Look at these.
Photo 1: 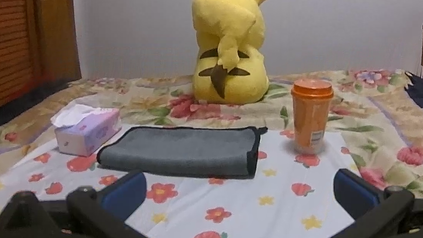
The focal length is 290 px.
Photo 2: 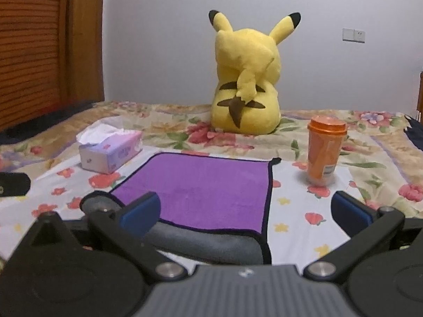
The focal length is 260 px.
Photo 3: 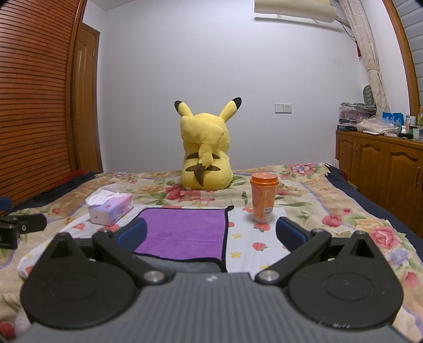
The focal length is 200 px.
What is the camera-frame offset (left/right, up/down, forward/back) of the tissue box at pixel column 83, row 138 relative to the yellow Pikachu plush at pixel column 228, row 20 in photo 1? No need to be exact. left by 28 centimeters, down by 31 centimeters, back by 27 centimeters
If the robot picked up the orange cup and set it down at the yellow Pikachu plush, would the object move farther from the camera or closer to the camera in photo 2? farther
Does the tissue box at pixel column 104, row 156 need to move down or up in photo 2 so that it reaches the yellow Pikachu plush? up
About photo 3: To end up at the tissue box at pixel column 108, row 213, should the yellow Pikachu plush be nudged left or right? left
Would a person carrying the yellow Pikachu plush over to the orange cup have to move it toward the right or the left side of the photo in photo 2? right
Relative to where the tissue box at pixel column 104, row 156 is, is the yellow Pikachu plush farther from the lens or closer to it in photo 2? farther
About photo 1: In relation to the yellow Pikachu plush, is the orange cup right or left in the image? right
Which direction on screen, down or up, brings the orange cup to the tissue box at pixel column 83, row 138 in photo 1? down
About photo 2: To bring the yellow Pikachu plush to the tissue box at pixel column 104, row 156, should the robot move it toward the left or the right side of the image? left
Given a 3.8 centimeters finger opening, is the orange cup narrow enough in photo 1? no
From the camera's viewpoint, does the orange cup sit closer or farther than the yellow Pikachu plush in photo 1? closer
